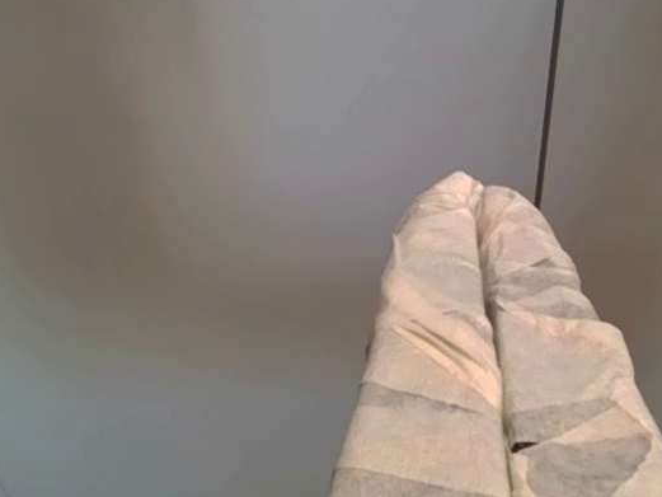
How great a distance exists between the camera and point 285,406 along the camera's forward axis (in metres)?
0.712

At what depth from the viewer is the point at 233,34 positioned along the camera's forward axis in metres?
0.481

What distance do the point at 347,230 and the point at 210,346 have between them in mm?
156

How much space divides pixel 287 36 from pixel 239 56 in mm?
31

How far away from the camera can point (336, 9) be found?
18.60 inches

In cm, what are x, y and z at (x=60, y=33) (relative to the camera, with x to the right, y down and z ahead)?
(-14.8, -11.9, 47.8)

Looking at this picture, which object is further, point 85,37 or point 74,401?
point 74,401

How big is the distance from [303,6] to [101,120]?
0.466 feet

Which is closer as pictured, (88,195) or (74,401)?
(88,195)

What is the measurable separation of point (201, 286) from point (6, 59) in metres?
0.203

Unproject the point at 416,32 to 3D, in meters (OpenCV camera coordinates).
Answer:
(0.049, -0.125, 0.482)

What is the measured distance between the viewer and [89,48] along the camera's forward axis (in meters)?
0.484

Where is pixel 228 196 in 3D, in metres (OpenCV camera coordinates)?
(-0.066, -0.035, 0.558)

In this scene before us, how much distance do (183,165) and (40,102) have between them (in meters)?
0.090

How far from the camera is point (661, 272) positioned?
0.621 meters

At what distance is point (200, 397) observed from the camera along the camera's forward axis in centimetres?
69.9

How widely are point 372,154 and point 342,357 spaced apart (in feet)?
0.654

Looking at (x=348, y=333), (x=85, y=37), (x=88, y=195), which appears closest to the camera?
(x=85, y=37)

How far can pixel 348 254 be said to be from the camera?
598 mm

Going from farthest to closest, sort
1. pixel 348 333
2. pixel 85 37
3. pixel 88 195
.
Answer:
pixel 348 333 > pixel 88 195 > pixel 85 37

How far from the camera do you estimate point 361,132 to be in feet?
1.732

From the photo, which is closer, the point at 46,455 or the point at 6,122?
the point at 6,122

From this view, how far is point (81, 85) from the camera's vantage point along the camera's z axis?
50.0 cm
